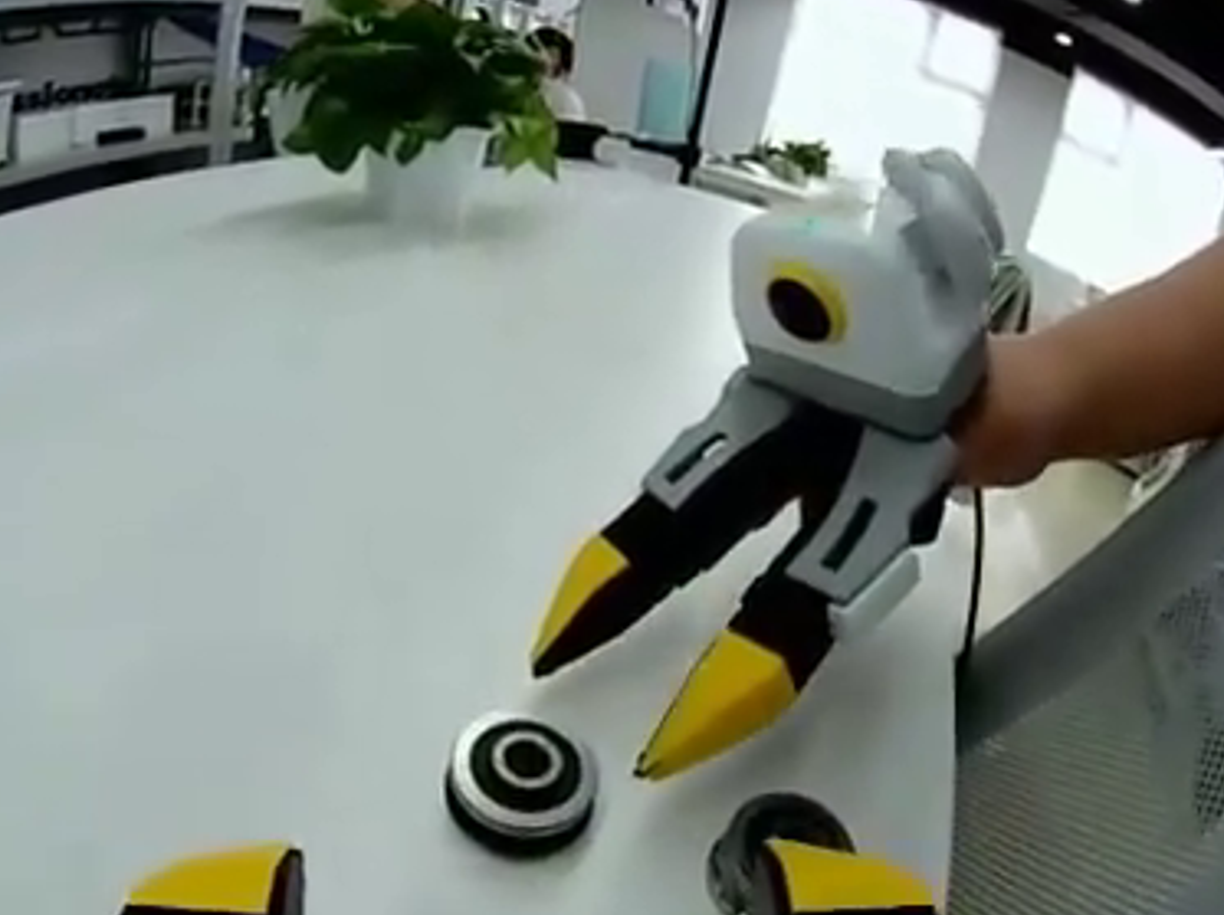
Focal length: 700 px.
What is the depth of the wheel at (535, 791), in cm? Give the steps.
True size ≈ 4.0 cm
Edge pixels: (452, 763), (592, 810)
Size in the image = √((592 − 452)² + (810 − 763)²) = 148 px
Depth = focal length × true size ÷ size in the image = 700 × 4.0 ÷ 148 = 18.9 cm
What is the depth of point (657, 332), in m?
0.565
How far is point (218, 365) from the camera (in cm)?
38.5
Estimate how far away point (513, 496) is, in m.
0.325
